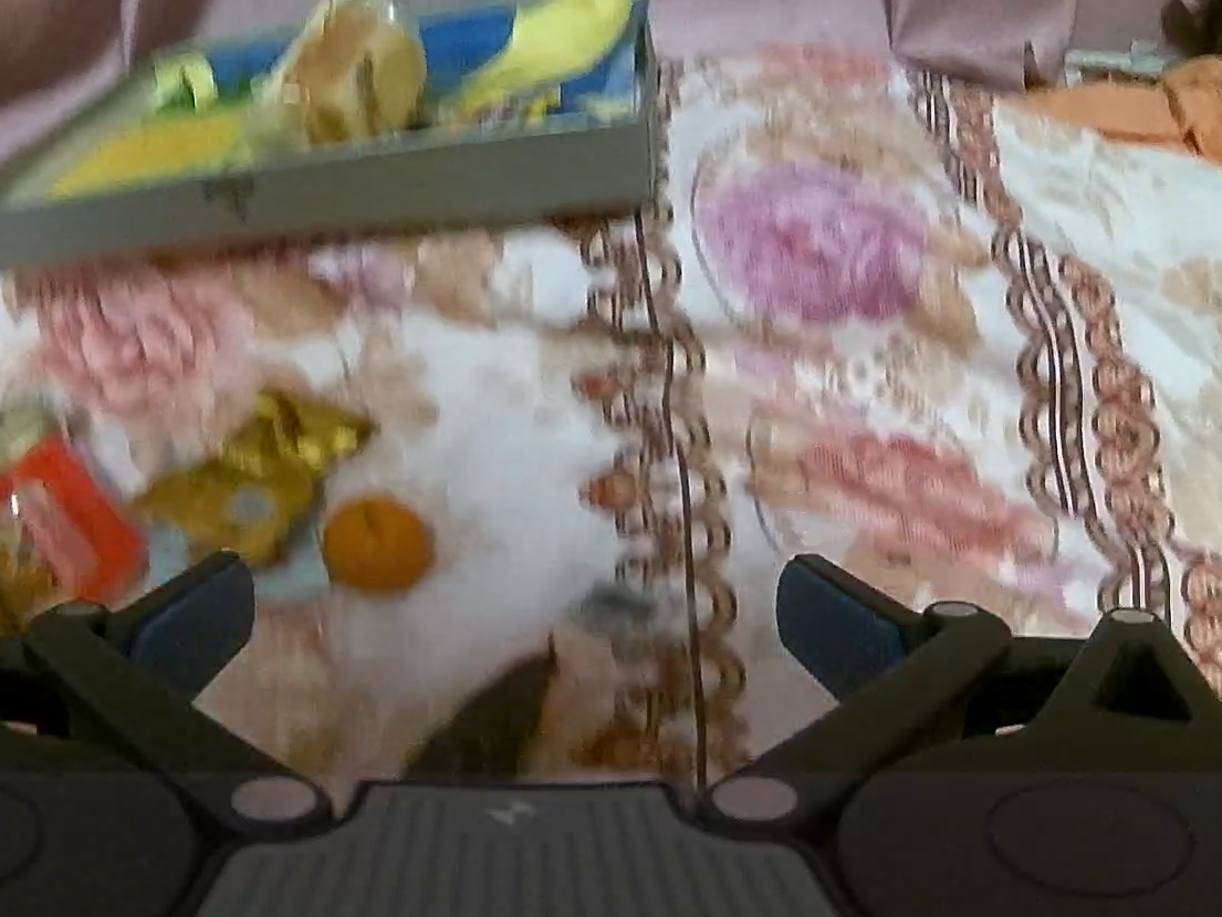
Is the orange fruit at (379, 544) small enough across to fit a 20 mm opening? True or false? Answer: false
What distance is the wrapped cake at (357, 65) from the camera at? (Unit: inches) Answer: 12.5 in
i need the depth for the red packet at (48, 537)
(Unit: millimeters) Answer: 288 mm
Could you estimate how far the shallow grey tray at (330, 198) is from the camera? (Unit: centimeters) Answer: 30.8 cm
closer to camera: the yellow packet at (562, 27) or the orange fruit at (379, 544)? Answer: the orange fruit
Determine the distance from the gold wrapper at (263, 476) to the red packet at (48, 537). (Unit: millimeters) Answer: 102 mm
